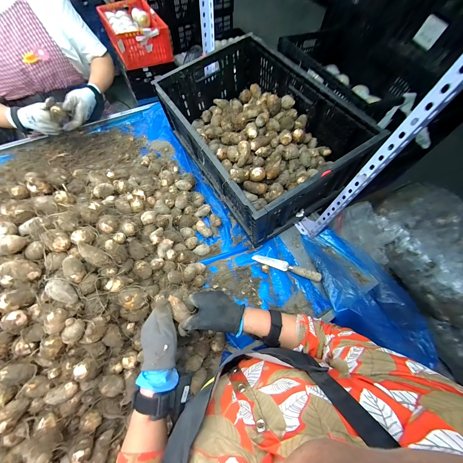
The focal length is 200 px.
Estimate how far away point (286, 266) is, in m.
0.591
